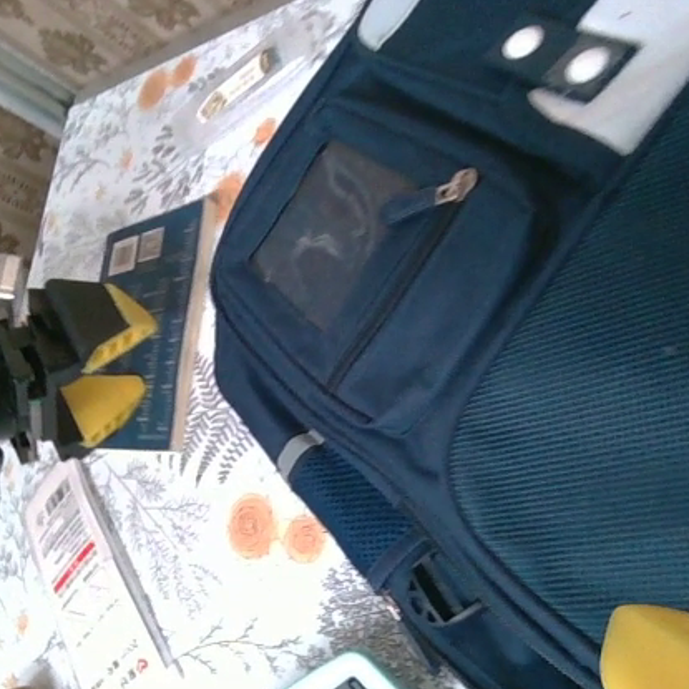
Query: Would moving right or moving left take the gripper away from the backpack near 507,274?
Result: Left.
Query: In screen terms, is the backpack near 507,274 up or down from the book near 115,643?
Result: Up.
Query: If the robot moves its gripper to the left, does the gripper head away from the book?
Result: Nope.
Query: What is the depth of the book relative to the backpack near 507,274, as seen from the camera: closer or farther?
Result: Farther.
